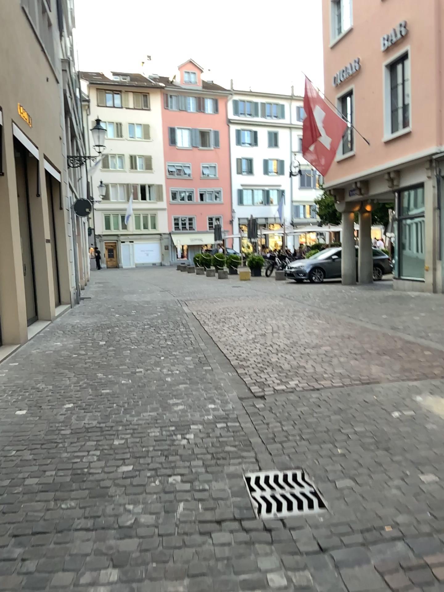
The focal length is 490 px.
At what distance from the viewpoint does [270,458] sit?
3.21 metres

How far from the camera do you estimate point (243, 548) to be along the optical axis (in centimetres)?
221

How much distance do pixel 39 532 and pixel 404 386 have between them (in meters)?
3.34

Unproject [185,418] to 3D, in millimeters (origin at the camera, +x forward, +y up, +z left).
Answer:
(3975, -1041, 291)

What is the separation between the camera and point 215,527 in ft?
7.81

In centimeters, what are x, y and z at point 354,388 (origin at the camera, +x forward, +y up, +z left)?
(455, -91, -123)

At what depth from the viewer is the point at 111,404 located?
433cm

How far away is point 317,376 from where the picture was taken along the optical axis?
4.95 meters

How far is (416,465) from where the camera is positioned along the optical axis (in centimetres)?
296

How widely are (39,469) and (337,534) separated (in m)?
1.81

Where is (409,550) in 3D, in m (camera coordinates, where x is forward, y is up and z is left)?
(2.15, -1.14, -0.82)

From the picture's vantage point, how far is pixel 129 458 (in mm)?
3213

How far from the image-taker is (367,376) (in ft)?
15.9

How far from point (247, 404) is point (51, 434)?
1625 mm

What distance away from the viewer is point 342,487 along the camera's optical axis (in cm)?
276

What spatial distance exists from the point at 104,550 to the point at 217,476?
2.98 feet
